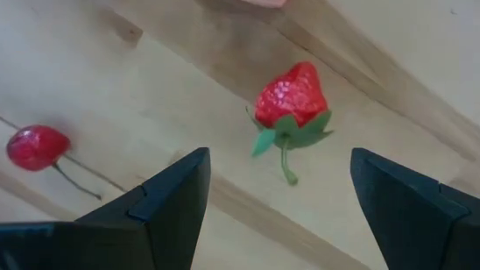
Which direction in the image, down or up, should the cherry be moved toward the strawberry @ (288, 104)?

up

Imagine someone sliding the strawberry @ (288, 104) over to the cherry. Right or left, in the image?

left

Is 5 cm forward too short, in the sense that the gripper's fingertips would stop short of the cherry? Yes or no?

No

